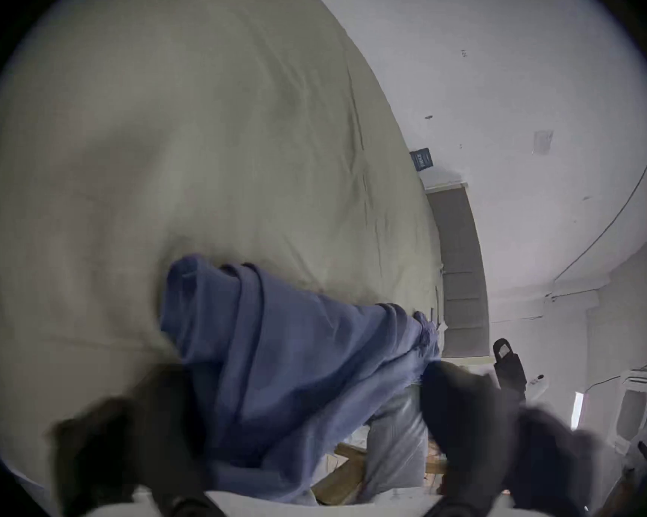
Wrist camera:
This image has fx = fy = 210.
Prompt: How far does the camera sit from point (495, 293)?
Response: 175.7 centimeters

Prompt: Point (255, 222) vs point (367, 170): is the first one farther from the camera? Return a boolean.
Response: false

Prompt: What is the Euclidean distance between point (495, 293) and point (163, 318)?
Response: 254.5 centimeters

Prompt: depth from camera for point (163, 318)
Response: 6.0 centimeters

